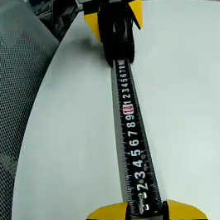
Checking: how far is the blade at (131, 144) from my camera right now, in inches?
approximately 5.9 in
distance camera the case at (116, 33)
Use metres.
approximately 0.236 m
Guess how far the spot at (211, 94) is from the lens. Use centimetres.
approximately 18.5 cm
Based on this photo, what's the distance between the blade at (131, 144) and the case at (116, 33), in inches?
approximately 6.5 in
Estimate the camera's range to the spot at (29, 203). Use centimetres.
approximately 14.3 cm
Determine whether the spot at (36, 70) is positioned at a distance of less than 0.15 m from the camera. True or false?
false
